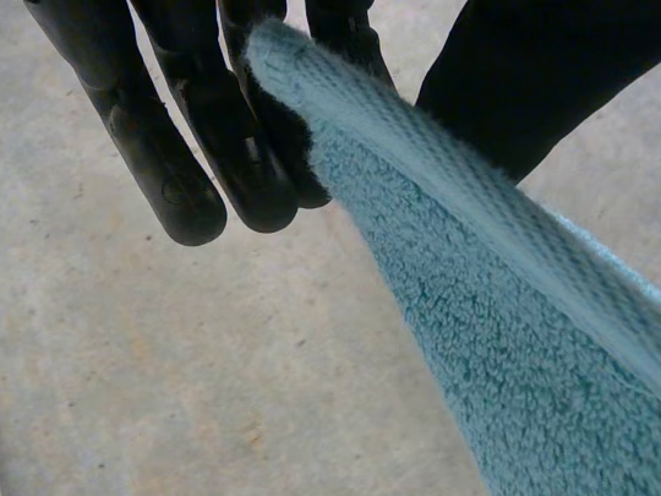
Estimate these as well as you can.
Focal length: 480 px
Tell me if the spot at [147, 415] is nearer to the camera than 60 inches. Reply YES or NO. YES
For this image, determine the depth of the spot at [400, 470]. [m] 0.65 meters
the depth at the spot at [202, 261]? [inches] 29 inches
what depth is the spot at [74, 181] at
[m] 0.77 meters
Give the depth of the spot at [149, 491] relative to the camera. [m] 0.63 meters
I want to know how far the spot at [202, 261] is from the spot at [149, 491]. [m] 0.32 meters
